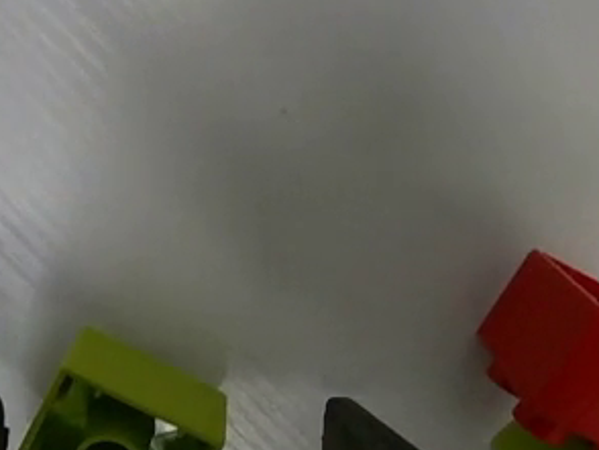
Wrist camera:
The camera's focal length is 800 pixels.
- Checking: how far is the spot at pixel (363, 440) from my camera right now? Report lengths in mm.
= 117
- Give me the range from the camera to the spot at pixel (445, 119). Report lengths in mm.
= 146
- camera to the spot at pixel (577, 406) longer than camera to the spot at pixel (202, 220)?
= No.
